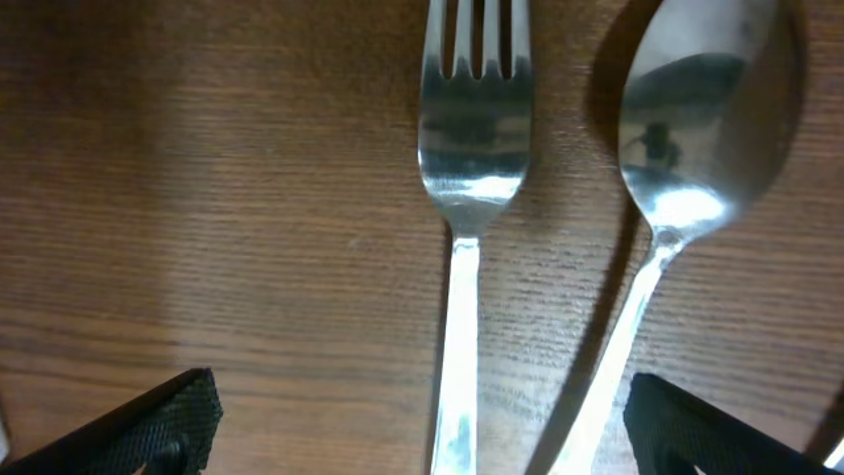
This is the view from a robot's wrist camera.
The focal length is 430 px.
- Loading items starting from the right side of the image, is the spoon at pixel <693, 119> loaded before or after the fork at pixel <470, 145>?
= before
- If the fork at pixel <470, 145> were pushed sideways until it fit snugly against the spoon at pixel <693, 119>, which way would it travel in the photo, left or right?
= right
